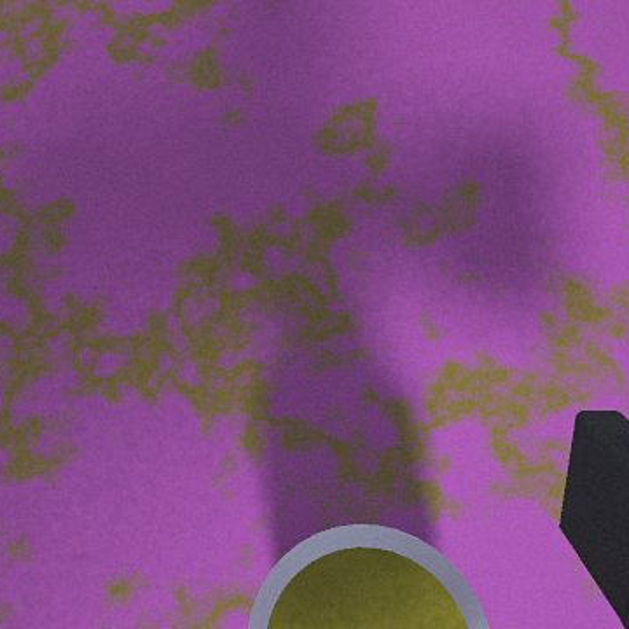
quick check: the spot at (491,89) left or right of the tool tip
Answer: Right
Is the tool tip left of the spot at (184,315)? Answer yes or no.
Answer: No
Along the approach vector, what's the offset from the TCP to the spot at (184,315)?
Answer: 153 millimeters
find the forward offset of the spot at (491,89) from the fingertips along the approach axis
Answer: 194 millimeters
